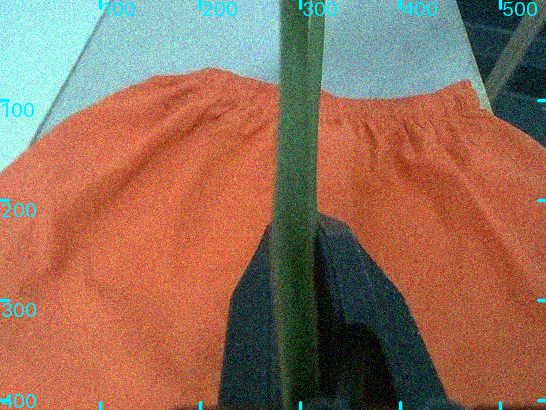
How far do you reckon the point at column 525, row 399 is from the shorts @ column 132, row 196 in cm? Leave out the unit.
25.2
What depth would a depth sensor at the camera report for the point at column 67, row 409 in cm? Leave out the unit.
18.7
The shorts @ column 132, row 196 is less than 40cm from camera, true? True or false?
True
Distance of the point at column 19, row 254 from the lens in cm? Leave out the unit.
22.3
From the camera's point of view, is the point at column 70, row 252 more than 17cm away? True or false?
True
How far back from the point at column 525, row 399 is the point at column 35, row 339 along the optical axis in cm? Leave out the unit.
3.0
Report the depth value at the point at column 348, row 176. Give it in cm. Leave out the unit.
22.7
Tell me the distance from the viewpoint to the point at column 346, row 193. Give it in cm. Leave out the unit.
22.2
